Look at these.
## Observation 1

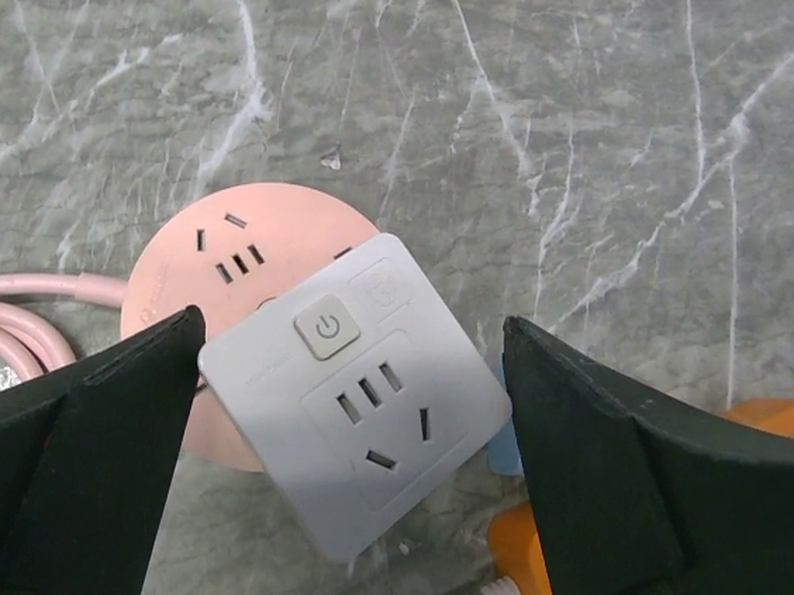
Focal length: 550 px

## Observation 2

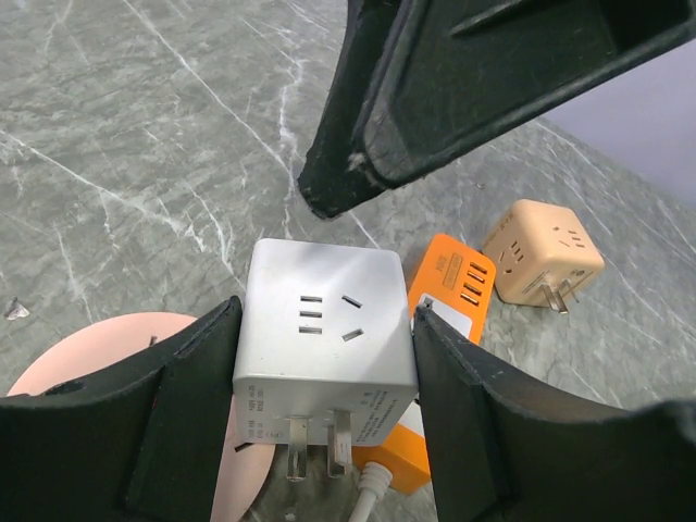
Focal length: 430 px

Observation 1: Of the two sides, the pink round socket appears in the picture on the left.
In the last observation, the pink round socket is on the left.
